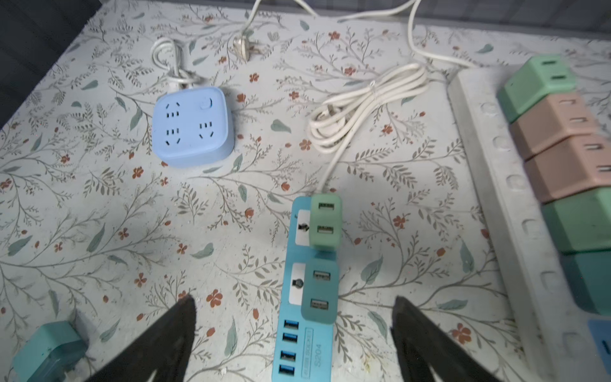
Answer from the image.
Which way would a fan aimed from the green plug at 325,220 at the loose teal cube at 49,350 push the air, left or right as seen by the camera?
Left
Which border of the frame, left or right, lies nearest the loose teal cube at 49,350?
Left
